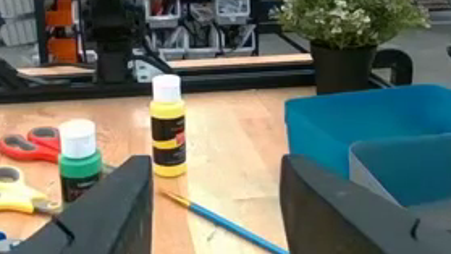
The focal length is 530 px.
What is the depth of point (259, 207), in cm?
46.5
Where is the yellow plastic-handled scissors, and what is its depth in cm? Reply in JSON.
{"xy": [2, 193], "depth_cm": 48.8}
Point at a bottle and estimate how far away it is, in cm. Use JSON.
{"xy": [167, 109], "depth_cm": 49.6}
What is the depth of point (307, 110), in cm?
53.9
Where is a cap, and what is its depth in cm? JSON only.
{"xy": [76, 130], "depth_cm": 39.3}
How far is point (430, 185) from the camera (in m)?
0.44
